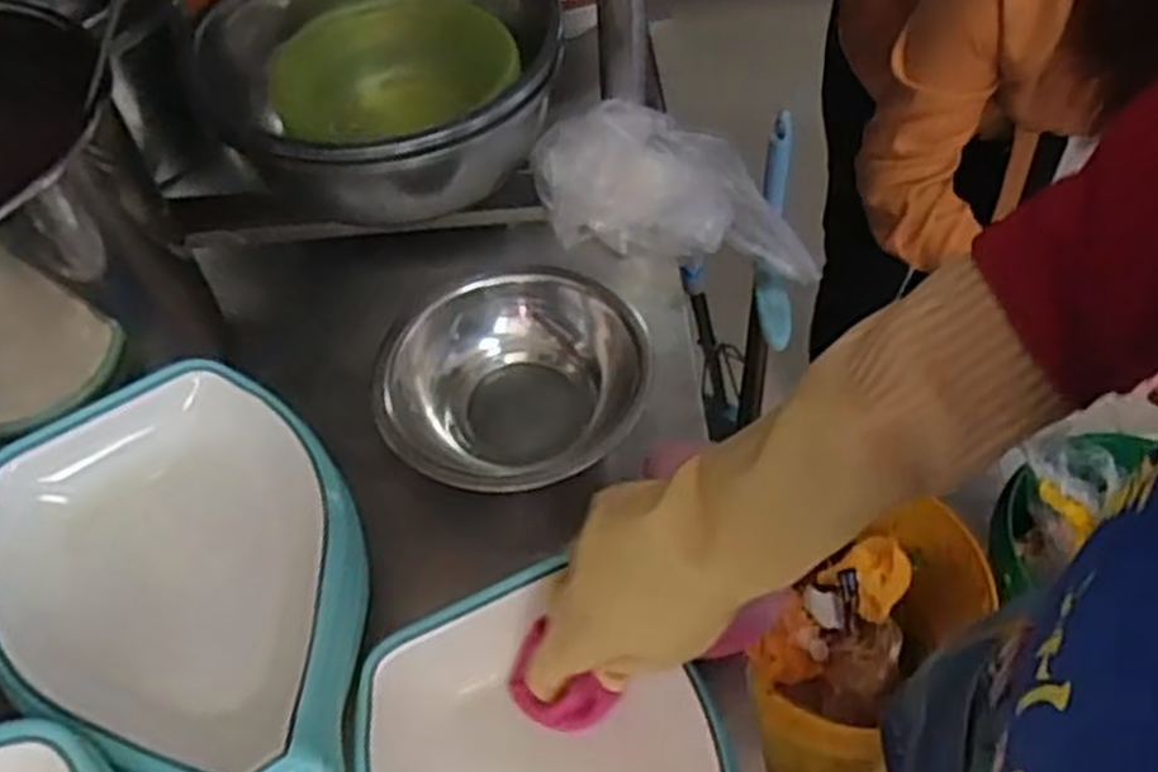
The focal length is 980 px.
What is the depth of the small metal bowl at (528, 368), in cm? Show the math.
Edge pixels: (373, 384), (649, 384)
Actual span: about 18.1 cm
Apparent span = 649 - 373 = 276 px
Distance from the camera = focal length * actual span / apparent span = 980 * 18.1 / 276 = 64.3 cm
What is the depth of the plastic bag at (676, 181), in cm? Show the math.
Edge pixels: (540, 199), (803, 242)
Actual span: about 21.8 cm
Apparent span = sqrt((803 - 540)^2 + (242 - 199)^2) = 266 px
Distance from the camera = focal length * actual span / apparent span = 980 * 21.8 / 266 = 80.3 cm
